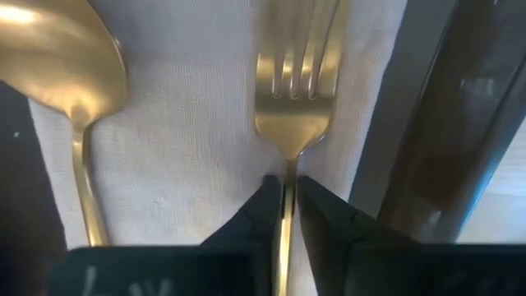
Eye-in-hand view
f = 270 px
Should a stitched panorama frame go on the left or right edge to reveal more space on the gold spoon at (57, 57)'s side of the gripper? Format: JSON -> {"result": "left"}
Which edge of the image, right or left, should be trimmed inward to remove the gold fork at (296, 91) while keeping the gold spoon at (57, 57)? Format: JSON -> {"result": "right"}
